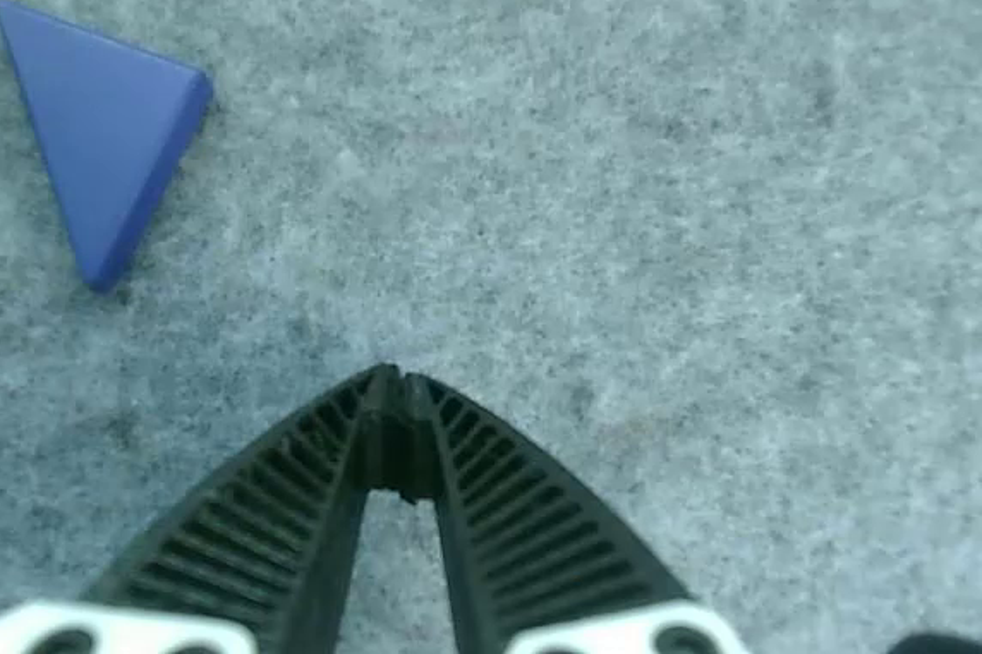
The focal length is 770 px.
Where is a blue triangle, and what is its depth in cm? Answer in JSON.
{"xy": [114, 109], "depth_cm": 14.9}
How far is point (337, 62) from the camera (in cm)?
16.0
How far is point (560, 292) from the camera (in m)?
0.15
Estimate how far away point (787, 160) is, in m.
0.15
